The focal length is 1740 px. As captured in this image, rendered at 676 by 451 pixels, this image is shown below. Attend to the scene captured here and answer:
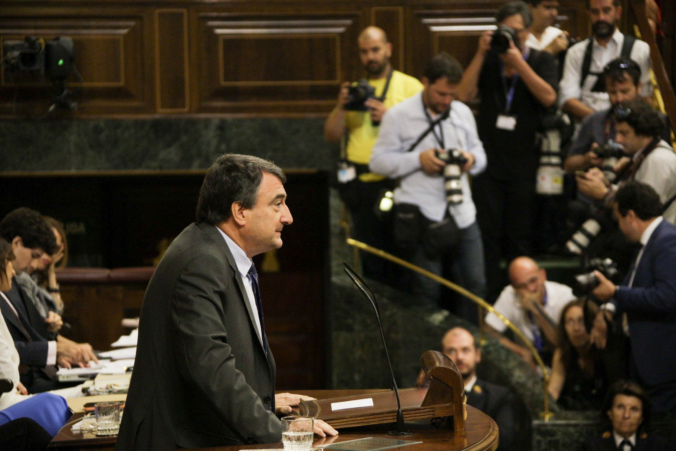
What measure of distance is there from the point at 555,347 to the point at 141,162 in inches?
175

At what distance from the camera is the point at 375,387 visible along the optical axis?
1062cm

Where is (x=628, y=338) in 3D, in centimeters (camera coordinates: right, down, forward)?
(150, 58, 896)

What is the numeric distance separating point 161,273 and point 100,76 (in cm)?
876

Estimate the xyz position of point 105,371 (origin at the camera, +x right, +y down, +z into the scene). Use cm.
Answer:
(-98, 62, 735)

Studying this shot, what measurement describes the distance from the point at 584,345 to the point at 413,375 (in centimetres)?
144

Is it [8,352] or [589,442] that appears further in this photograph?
[589,442]

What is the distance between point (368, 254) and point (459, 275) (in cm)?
87

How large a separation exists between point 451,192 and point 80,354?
2.54 metres

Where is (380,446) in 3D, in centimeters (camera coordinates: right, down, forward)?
(10, 50, 392)

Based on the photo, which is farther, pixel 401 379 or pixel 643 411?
pixel 401 379

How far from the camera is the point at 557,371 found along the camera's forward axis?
977 cm

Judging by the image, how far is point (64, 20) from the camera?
1287 cm

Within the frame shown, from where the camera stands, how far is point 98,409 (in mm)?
5297

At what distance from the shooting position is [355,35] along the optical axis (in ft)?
43.3

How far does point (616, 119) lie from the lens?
8.84m

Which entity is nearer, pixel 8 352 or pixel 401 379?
pixel 8 352

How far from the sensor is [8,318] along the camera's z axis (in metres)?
7.20

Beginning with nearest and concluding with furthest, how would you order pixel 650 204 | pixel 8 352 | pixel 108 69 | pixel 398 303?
pixel 8 352 < pixel 650 204 < pixel 398 303 < pixel 108 69

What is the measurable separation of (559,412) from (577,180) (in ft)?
4.57

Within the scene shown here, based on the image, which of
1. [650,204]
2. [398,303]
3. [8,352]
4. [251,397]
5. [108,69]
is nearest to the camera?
[251,397]

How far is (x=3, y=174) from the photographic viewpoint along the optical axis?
1300cm

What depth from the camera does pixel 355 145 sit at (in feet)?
35.0
